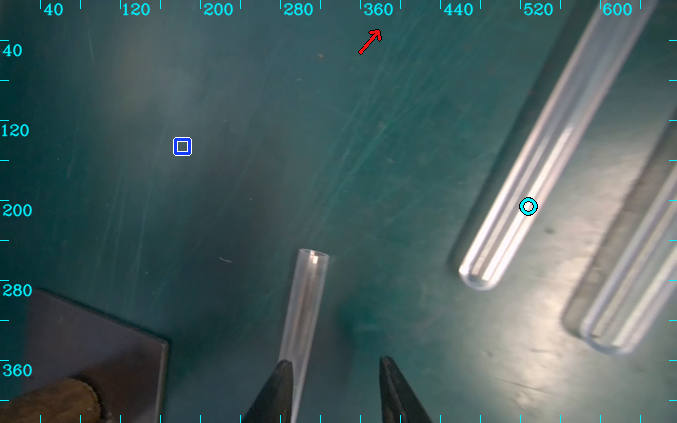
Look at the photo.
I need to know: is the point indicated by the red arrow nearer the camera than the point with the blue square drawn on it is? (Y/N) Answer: Y
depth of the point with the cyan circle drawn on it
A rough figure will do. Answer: 10cm
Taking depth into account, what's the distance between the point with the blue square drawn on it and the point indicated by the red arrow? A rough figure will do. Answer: 13cm
